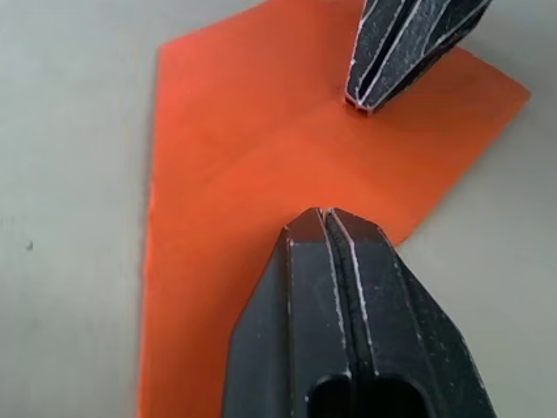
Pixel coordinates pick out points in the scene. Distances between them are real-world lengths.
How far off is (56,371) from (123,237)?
0.082 feet

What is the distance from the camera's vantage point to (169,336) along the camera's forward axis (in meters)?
0.081

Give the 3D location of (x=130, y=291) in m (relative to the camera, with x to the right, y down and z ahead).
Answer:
(-0.024, 0.014, 0.085)

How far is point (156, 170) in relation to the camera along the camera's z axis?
0.333 ft

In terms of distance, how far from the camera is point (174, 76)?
0.118 meters

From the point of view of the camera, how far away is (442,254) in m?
0.106

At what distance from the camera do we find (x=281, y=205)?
0.325ft

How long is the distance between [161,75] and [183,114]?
0.045 feet

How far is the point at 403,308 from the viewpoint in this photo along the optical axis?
6.5cm

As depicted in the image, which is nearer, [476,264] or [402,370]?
[402,370]

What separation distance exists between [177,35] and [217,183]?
5.1 cm

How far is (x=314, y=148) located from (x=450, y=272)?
38mm

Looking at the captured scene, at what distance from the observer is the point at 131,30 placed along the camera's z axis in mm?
127

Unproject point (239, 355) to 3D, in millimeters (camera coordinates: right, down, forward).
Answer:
(-5, 17, 62)

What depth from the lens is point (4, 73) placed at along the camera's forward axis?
109mm

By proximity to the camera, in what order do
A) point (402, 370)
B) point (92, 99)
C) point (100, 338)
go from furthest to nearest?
point (92, 99), point (100, 338), point (402, 370)

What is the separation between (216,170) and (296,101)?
0.093 feet

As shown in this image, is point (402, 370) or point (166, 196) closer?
point (402, 370)

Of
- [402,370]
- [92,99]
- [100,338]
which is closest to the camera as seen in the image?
[402,370]

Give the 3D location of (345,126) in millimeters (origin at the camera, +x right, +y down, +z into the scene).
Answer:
(15, -19, 117)

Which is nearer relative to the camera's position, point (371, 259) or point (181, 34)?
point (371, 259)

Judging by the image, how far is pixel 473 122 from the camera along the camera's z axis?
0.130m

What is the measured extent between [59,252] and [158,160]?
2.7 centimetres
